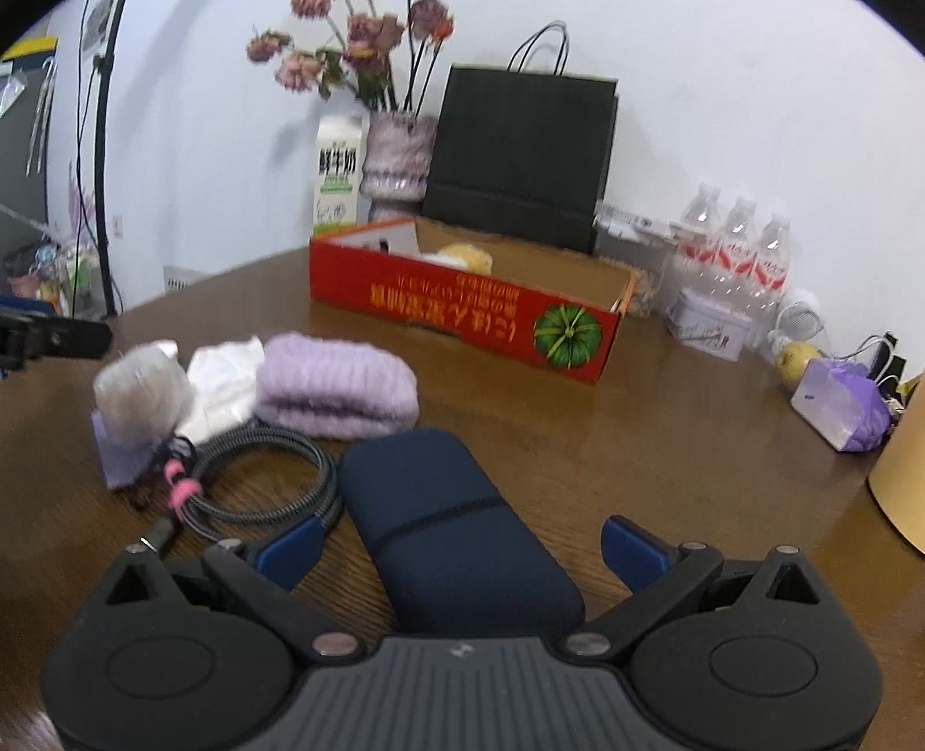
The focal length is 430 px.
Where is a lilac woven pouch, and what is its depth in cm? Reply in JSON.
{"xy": [316, 387], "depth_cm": 22.7}
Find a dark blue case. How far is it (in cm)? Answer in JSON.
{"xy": [461, 567], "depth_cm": 16.2}
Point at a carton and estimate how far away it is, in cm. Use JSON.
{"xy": [550, 308], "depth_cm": 34.9}
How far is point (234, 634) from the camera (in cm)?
5.3
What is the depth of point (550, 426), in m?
0.306
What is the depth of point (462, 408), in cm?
31.0
